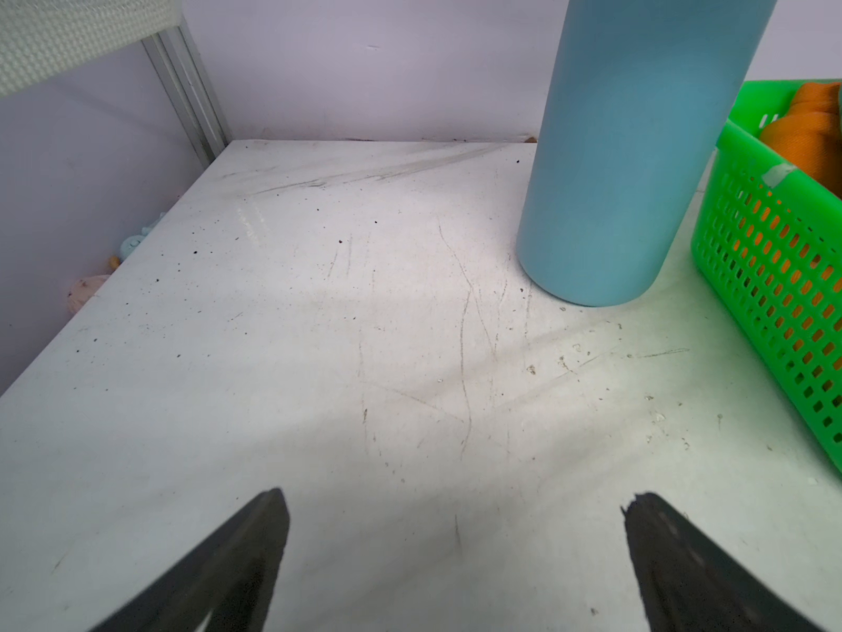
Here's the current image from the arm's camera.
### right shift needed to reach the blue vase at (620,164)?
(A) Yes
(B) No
A

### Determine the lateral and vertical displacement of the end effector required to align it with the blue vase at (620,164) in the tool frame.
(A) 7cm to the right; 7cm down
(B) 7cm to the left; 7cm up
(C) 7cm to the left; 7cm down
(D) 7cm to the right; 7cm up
D

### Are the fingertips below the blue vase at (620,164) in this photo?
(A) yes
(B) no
A

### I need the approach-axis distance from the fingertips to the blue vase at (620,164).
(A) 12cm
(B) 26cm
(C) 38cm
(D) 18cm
A

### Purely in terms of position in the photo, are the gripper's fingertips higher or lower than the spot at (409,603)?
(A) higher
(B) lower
A

